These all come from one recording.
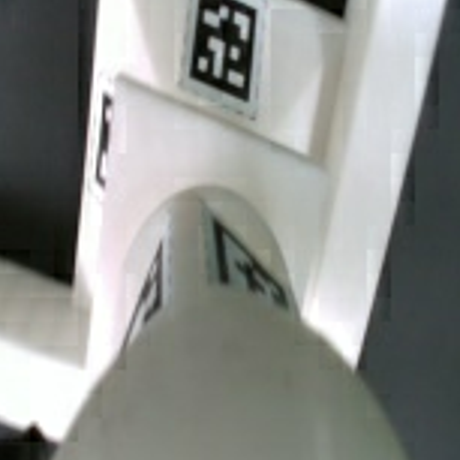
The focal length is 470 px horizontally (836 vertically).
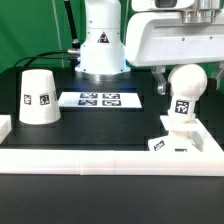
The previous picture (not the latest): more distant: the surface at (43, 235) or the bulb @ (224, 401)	the surface at (43, 235)
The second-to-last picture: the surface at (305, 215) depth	12.6 cm
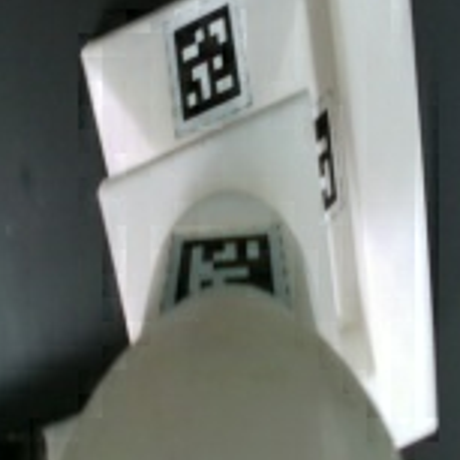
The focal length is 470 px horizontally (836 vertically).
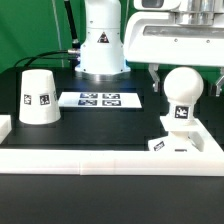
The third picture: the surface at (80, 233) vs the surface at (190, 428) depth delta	13.1 cm
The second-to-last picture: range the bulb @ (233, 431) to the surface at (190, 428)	0.6 cm
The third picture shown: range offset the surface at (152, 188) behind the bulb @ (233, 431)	6.1 cm
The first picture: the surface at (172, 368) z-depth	6.6 cm
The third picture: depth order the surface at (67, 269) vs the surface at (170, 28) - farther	the surface at (67, 269)
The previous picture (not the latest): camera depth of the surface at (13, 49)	17.7 cm
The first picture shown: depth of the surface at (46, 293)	19.0 cm
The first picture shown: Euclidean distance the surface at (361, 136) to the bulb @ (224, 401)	10.7 cm
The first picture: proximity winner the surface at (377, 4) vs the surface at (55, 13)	the surface at (377, 4)
